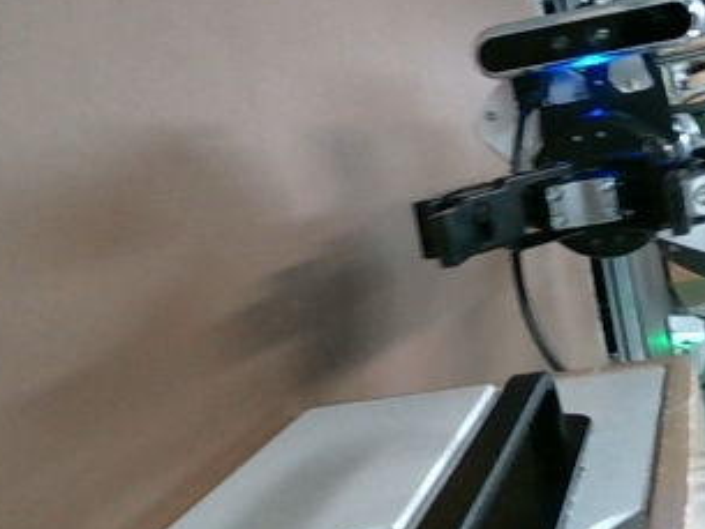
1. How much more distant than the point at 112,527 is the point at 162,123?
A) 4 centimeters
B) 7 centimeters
B
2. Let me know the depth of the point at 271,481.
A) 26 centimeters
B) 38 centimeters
B
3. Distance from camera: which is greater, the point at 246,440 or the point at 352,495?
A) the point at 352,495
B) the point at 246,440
B
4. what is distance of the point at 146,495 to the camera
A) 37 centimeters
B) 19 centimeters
A
